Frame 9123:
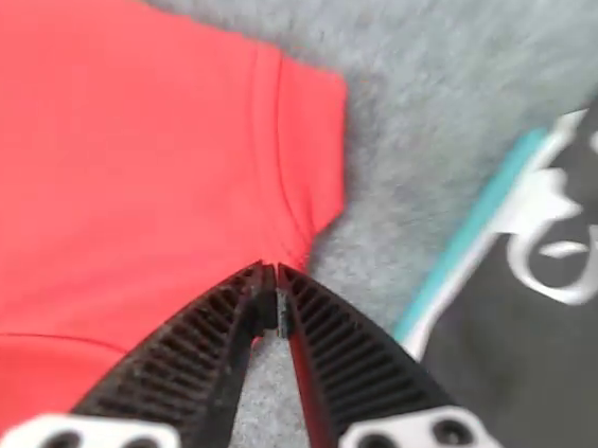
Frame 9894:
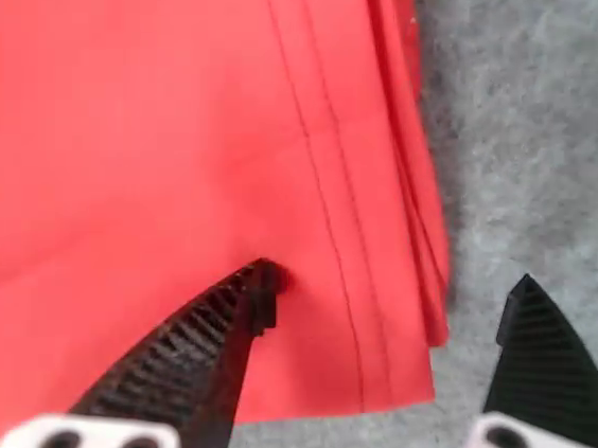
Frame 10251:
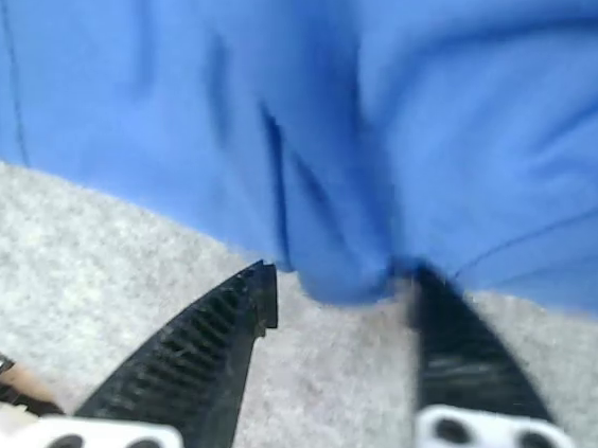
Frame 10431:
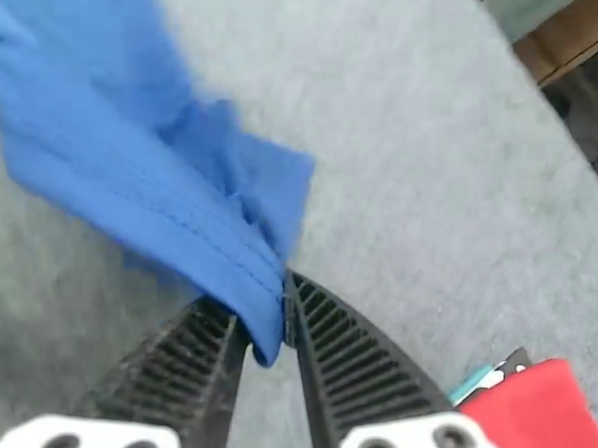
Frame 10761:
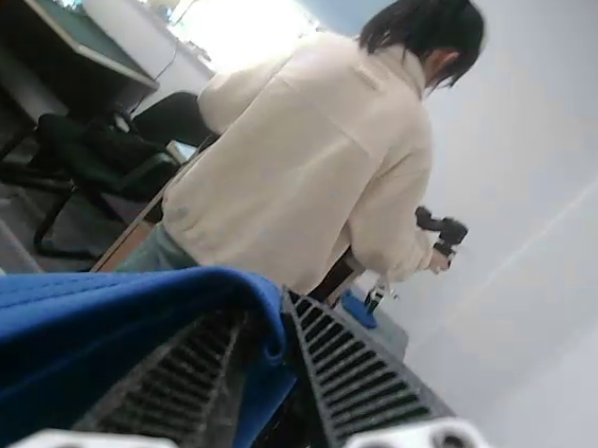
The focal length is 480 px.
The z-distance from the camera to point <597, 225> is one thousand eight hundred two millimetres.
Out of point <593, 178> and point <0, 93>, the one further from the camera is point <0, 93>.
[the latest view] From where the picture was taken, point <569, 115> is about one thousand eight hundred fifty-six millimetres away.
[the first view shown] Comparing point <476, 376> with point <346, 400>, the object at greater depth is point <476, 376>.
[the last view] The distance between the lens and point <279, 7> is two thousand three hundred two millimetres.
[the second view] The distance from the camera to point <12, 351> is one hundred forty-five millimetres.
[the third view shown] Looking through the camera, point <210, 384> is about ninety-one millimetres away.
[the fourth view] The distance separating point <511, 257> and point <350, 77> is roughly two hundred one millimetres.
